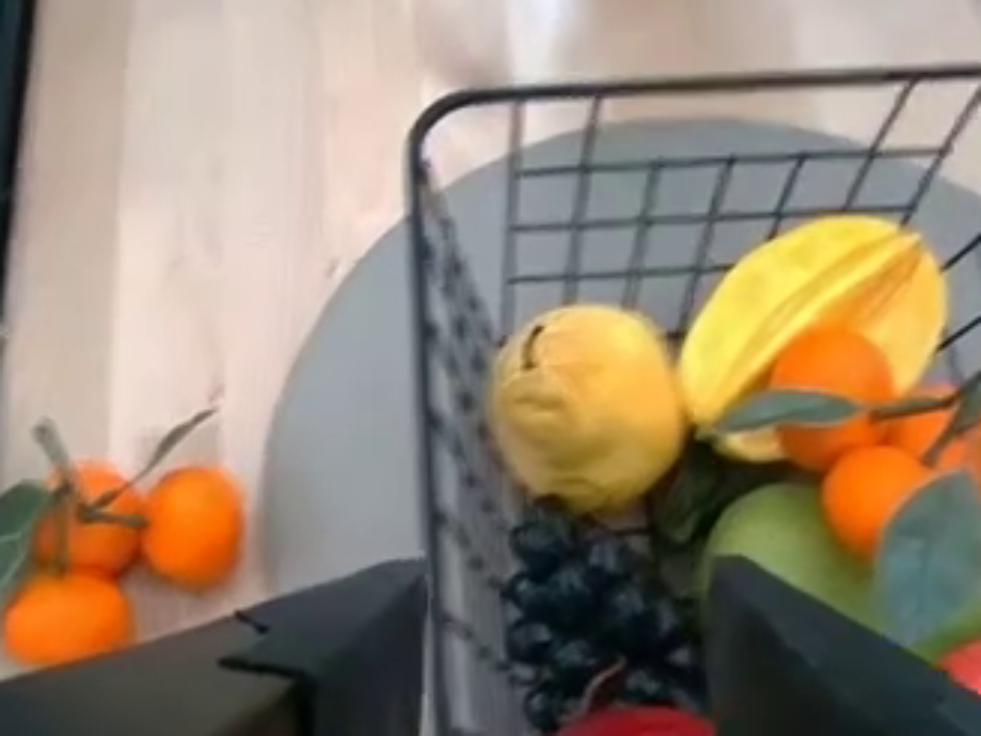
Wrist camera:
Which side of the lemon, right or left from the camera's view, can a gripper come in from sideways with no risk of bumping the green pear? -> left
If I want to set a napkin beside the starfruit on the side facing the lemon, which side of the starfruit is that in the image, right or left? -> left
If this photo were turned upside down, which would then appear higher in it: the green pear or the lemon? -> the green pear
